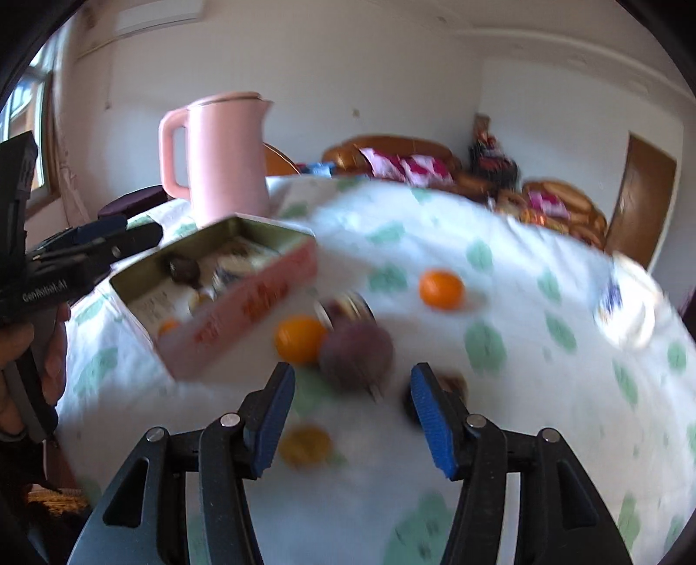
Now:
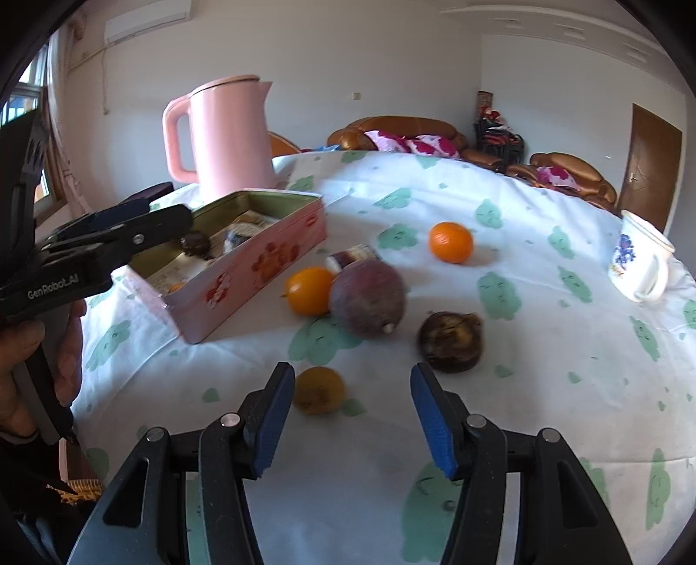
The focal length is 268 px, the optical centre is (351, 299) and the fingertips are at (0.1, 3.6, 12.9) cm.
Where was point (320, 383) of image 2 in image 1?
[307, 437]
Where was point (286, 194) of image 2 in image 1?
[279, 224]
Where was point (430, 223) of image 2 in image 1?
[421, 264]
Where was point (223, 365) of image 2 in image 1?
[212, 408]
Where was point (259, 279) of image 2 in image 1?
[248, 320]
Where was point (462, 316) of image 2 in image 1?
[447, 377]
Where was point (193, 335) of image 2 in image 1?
[180, 370]
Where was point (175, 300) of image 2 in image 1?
[164, 336]
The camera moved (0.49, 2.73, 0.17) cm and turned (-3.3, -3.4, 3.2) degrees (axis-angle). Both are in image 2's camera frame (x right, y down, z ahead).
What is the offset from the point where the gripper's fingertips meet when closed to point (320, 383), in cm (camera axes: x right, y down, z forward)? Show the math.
Same point in image 1: (307, 437)
Lens distortion: too large to triangulate
Depth: about 13.5 cm
Right of the camera: about -1.6 cm
Down from the camera: about 4.4 cm
From the fingertips = (right, down, depth) - fingertips = (-1.6, 4.4, 13.5) - (0.1, 3.6, 12.9) = (-1.7, 0.8, 0.6) cm
Is that point where the fingertips would close? yes
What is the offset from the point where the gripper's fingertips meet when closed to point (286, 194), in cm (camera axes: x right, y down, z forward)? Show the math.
Same point in image 1: (279, 224)
Lens distortion: too large to triangulate
Depth: about 30.2 cm
Right of the camera: about -7.9 cm
Down from the camera: about -12.9 cm
From the fingertips = (right, down, depth) - fingertips = (-7.9, -12.9, 30.2) - (0.1, 3.6, 12.9) = (-8.0, -16.5, 17.3) cm
Is that point where the fingertips would close? no
